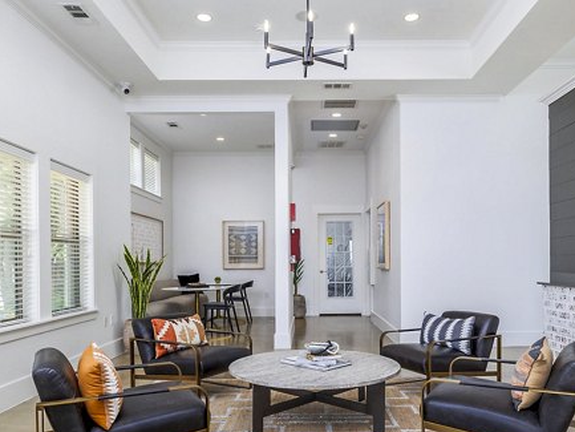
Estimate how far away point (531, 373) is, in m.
2.432
